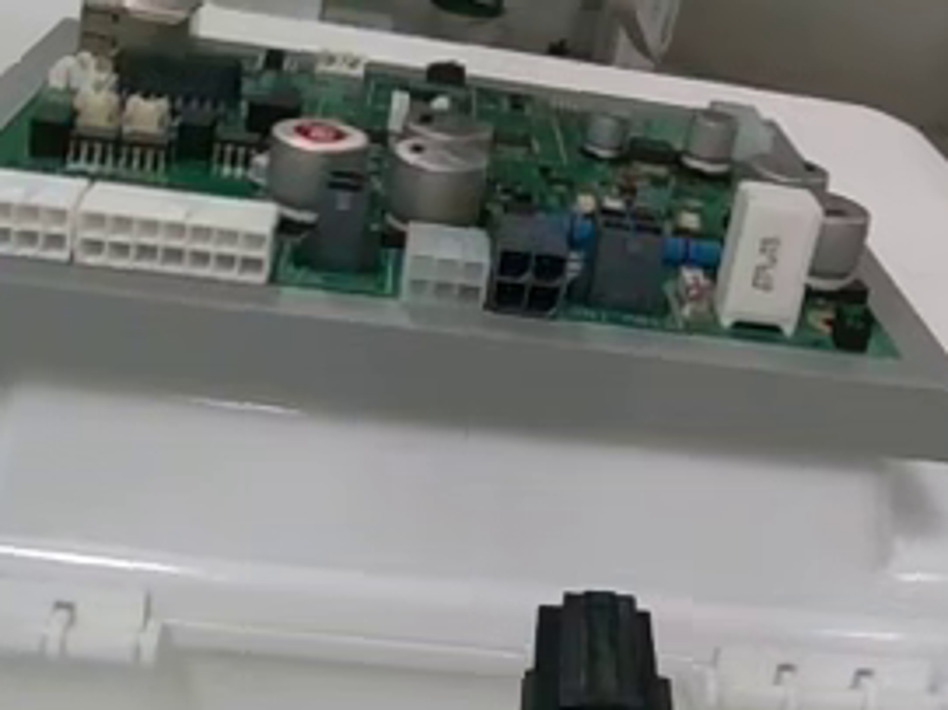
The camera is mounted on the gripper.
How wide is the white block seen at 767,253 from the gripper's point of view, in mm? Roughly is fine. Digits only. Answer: 16
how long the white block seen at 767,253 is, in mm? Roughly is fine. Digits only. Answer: 26
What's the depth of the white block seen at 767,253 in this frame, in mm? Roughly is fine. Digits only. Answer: 249
